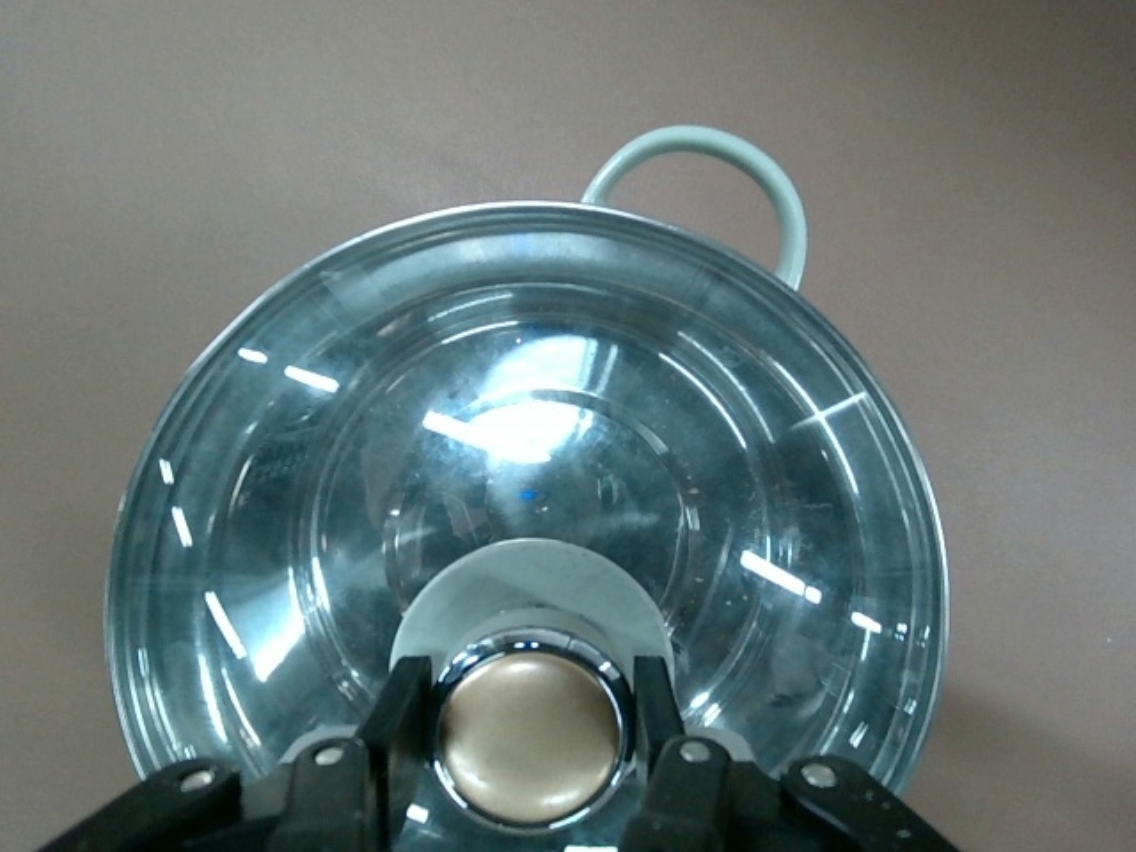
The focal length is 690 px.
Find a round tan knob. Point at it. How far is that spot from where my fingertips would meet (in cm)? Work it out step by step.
Where the fingertips would meet: pixel (530, 693), depth ≈ 16.4 cm
Round tan knob: pixel (529, 723), depth ≈ 14.0 cm
Forward = object depth - fingertip depth = 14.0 - 16.4 = -2.4 cm
Right of the fingertips ≈ 0.1 cm
Down from the fingertips ≈ -0.3 cm
Straight-line distance = √(forward² + right² + down²) = √((-2.4)² + 0.1² + (-0.3)²) = 2.4 cm
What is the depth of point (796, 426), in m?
0.196
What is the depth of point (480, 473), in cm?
20.2
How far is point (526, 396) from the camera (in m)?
0.202
